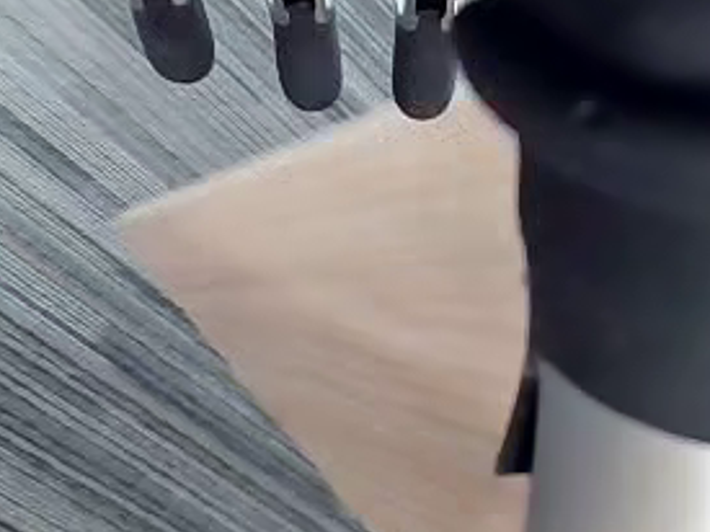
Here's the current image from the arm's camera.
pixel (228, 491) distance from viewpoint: 64 centimetres
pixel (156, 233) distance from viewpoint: 47 centimetres
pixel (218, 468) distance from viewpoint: 64 centimetres
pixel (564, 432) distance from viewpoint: 7 centimetres
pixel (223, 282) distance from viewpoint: 44 centimetres
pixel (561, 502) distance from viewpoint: 8 centimetres
